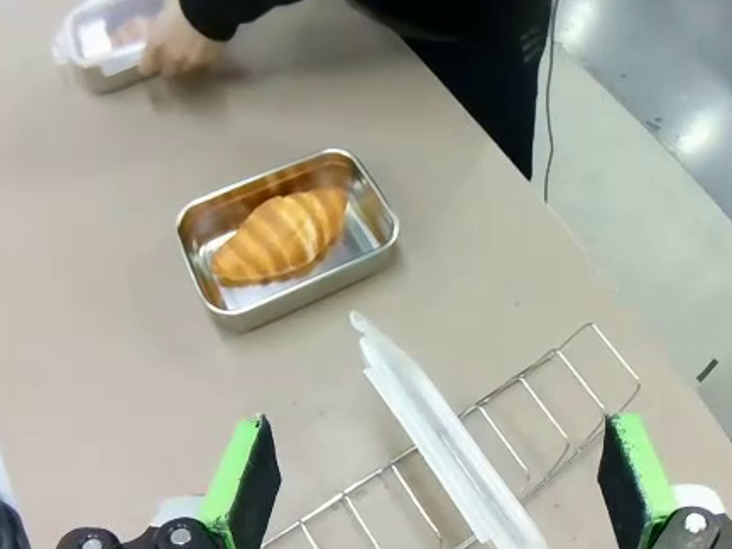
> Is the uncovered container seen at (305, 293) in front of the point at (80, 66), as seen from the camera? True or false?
true
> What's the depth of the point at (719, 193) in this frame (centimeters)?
174.8cm
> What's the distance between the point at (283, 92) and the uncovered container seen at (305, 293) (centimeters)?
28.5cm
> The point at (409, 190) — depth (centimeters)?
62.6cm
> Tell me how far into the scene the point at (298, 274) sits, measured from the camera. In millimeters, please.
575mm
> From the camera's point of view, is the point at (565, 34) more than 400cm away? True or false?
false
